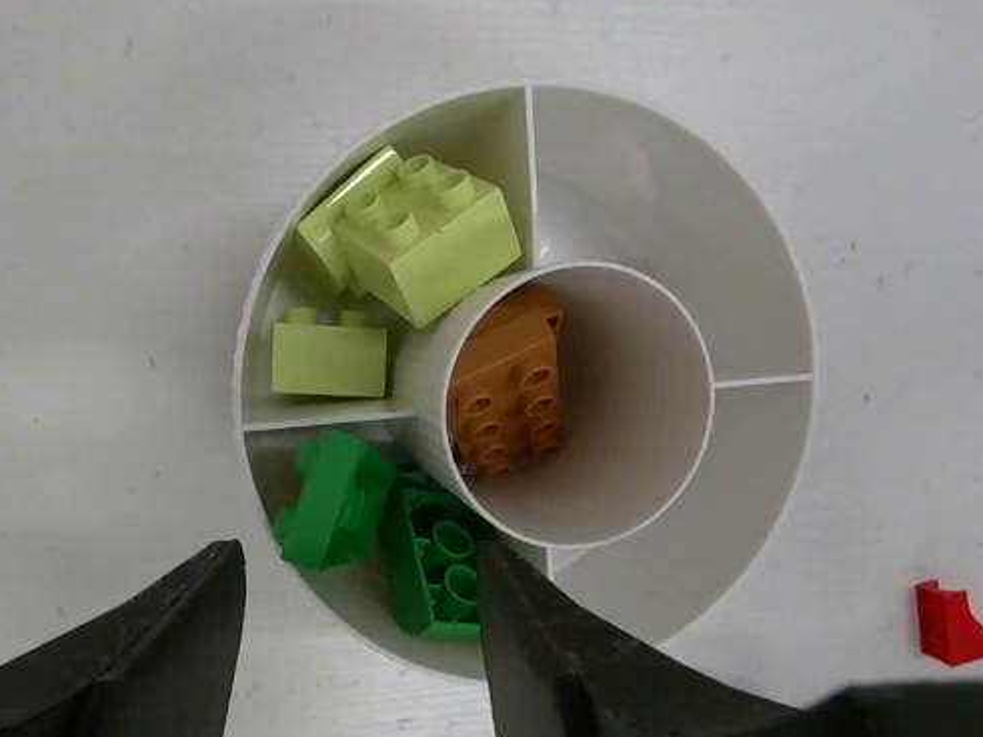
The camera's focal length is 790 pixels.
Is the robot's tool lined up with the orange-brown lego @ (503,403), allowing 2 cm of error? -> No.
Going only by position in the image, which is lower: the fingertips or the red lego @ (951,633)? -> In the image, the red lego @ (951,633) appears lower than the fingertips.
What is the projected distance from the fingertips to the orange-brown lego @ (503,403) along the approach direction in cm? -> 6.2 cm in the pointing direction.
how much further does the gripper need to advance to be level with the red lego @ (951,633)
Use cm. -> Around 6.5 cm to go.
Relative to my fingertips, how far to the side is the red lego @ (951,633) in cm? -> Estimate: 23.6 cm right.
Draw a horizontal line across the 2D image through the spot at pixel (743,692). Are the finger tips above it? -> Yes.
